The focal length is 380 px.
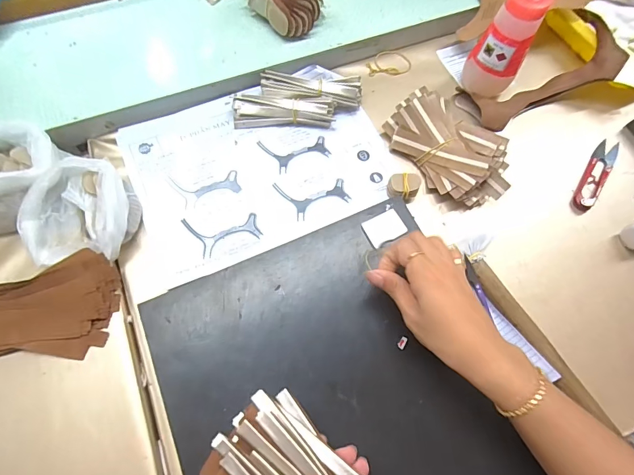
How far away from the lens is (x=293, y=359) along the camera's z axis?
355 mm

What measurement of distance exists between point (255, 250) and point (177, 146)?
172 mm

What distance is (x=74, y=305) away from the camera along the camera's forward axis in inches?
14.36

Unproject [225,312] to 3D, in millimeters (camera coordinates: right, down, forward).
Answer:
(-90, 74, 370)

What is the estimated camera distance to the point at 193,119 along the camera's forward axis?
0.48 metres

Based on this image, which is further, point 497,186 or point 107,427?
point 497,186

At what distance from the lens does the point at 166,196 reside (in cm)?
43.8

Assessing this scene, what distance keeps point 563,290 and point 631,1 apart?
0.47 m

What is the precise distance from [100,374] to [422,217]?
0.38 metres

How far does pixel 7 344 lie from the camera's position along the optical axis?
35.8cm

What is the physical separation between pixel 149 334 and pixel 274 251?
0.14 metres

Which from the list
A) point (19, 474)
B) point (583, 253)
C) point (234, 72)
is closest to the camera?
point (19, 474)

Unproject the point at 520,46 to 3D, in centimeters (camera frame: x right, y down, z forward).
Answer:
(23.6, -22.2, 43.6)

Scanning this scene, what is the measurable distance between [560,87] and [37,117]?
65.0 cm

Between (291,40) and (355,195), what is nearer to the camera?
(355,195)

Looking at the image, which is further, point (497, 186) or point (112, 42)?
point (112, 42)

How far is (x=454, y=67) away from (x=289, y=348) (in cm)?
44.4

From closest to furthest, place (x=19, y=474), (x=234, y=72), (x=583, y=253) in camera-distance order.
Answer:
(x=19, y=474) < (x=583, y=253) < (x=234, y=72)

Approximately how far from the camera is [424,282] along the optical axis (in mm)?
306

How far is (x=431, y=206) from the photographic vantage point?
1.467ft

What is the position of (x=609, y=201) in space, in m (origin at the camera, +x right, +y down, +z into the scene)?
(0.353, -0.043, 0.452)

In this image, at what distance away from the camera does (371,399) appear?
34.6 cm

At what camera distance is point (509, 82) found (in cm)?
49.4
